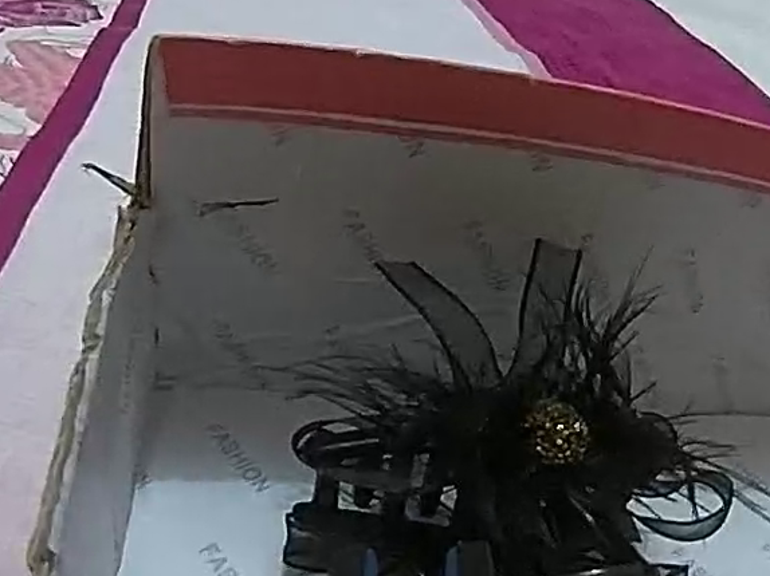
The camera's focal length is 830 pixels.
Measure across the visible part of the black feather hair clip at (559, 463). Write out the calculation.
Physical size ≈ 10.3 cm
Edges: (328, 361), (714, 532)
Apparent size = sqrt((714 - 328)^2 + (532 - 361)^2) = 422 px
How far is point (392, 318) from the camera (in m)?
0.19
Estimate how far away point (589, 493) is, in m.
0.15
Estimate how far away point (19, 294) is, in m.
0.20
